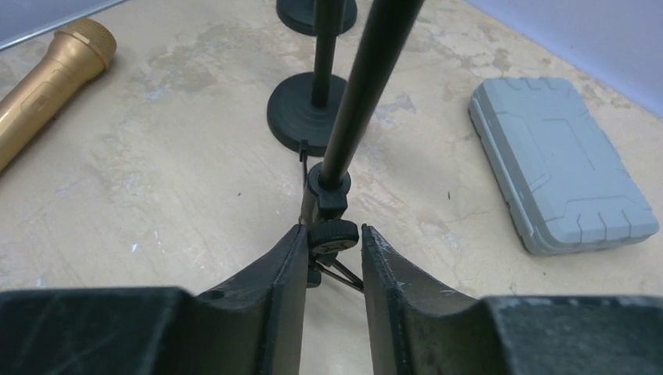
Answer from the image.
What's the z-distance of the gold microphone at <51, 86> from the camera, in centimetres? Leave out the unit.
31.6
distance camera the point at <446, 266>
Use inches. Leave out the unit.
12.2
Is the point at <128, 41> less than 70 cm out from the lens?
yes
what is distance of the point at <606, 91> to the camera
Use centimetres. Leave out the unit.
46.0
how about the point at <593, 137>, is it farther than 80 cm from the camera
no
